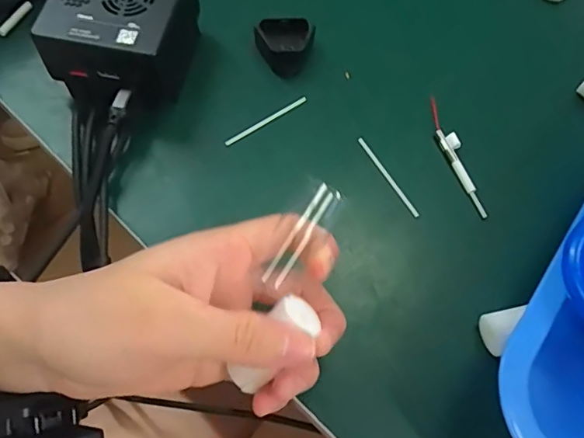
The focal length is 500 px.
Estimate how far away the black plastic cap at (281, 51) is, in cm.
33.4
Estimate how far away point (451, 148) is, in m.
0.301
